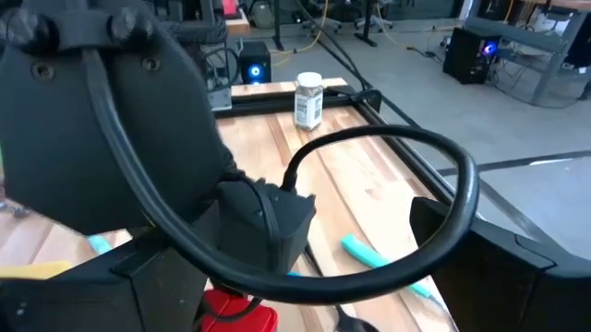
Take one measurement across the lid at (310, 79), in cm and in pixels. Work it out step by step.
True size ≈ 4.6 cm
Opposite edges: (297, 79), (321, 79)
Size in pixels = 321 - 297 = 24 px
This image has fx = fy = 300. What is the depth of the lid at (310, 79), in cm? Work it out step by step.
Distance from the camera = focal length × true size / size in pixels = 300 × 4.6 / 24 = 57.5 cm
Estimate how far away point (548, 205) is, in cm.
168.7
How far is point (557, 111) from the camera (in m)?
2.67
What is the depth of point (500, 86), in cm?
305.8
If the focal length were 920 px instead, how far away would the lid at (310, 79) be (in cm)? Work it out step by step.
Distance from the camera = focal length × true size / size in pixels = 920 × 4.6 / 24 = 176.3 cm
